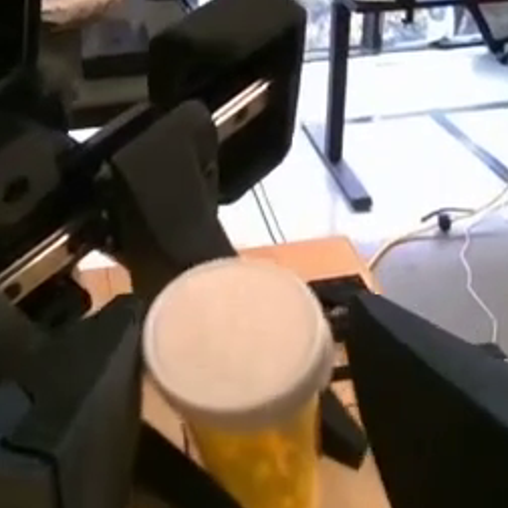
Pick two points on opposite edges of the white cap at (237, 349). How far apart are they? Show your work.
True span: about 2.6 cm
Endpoints: (237, 259), (237, 428)
Apparent span = 428 - 259 = 169 px
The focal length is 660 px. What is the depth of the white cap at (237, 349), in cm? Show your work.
Depth = focal length * true span / apparent span = 660 * 2.6 / 169 = 10.2 cm
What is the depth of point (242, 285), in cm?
10.1
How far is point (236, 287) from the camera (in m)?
0.101
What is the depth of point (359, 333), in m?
0.100
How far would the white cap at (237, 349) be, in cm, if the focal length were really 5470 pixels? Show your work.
Depth = focal length * true span / apparent span = 5470 * 2.6 / 169 = 84.2 cm
